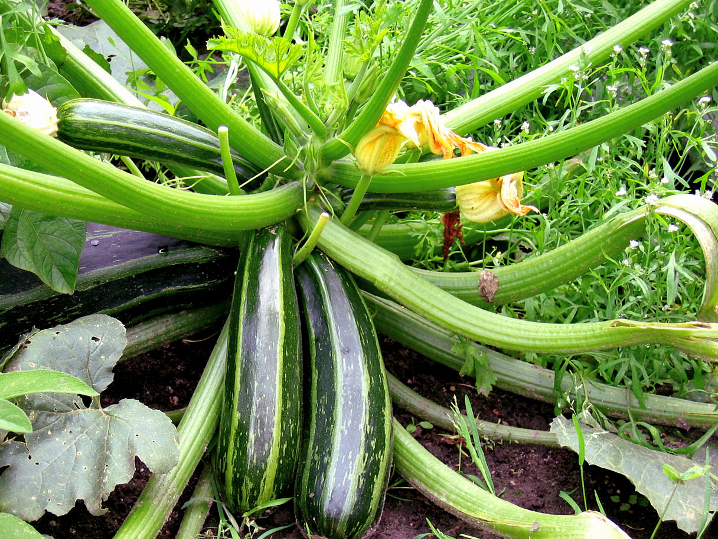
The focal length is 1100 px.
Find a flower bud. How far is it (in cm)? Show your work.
Pixel: (492, 198)
Edge pixels: (456, 203), (522, 193)
Apparent span = sqrt((522 - 456)**2 + (203 - 193)**2) = 67 px
Real span ~ 5.8 cm
Depth = focal length * real span / apparent span = 1100 * 5.8 / 67 = 95.2 cm
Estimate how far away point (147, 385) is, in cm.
102.7
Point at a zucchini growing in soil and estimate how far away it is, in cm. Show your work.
Pixel: (262, 377)
Edge pixels: (254, 507), (270, 229)
Apparent span = sqrt((270 - 254)**2 + (507 - 229)**2) = 278 px
Real span ~ 22.7 cm
Depth = focal length * real span / apparent span = 1100 * 22.7 / 278 = 89.8 cm
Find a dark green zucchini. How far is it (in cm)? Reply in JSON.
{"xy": [340, 408], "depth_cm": 90.3}
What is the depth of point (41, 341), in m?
0.880
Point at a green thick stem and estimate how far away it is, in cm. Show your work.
Pixel: (449, 419)
Edge pixels: (391, 395), (557, 446)
Apparent span = sqrt((557 - 391)**2 + (446 - 395)**2) = 174 px
Real span ~ 15.9 cm
Depth = focal length * real span / apparent span = 1100 * 15.9 / 174 = 100.5 cm
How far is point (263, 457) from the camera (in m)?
0.881
